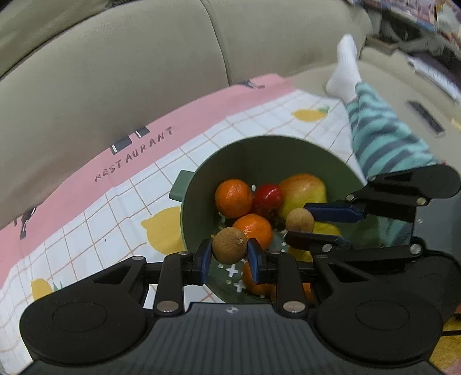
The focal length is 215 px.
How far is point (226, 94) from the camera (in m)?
0.43
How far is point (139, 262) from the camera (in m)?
0.09
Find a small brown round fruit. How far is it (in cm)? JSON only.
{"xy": [230, 245], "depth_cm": 14.4}
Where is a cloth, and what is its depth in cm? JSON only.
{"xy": [115, 207], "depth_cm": 27.8}
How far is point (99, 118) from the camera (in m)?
0.34
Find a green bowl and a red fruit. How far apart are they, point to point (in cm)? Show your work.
Green bowl: pixel (202, 178), depth ≈ 21.0 cm
Red fruit: pixel (267, 196), depth ≈ 22.3 cm
Gap across the image ≈ 6.9 cm
Depth gap = 22.3 − 21.0 = 1.3 cm
Straight-line distance = √(gap across the image² + depth gap²) = √(6.9² + 1.3²) = 7.0 cm
